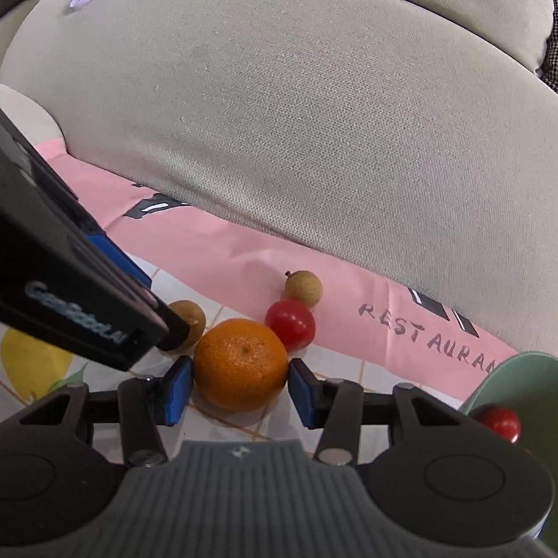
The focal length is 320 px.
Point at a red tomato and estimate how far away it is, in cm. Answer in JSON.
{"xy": [292, 322], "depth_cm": 18.2}
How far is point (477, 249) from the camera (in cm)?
24.4
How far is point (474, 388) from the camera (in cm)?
19.2
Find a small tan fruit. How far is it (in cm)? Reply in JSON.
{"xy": [304, 287], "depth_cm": 20.4}
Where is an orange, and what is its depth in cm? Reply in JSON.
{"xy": [240, 359], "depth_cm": 12.5}
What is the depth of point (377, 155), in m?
0.243
